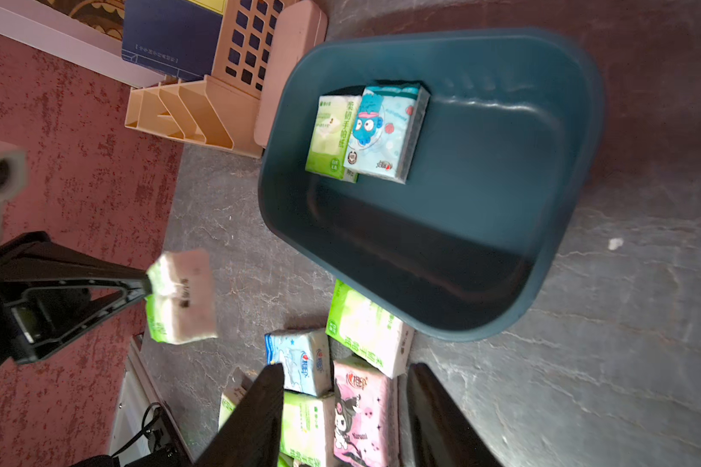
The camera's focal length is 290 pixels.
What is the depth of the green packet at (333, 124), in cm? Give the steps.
Real span ≈ 7.4 cm
Endpoints: (330, 176), (335, 95)
Span in pixels = sqrt((335 - 330)^2 + (176 - 95)^2) = 81 px
Depth = focal length * real span / span in pixels = 290 * 7.4 / 81 = 26.5 cm
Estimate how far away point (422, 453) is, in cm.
7.8
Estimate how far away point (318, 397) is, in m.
0.262
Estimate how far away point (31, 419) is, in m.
0.559
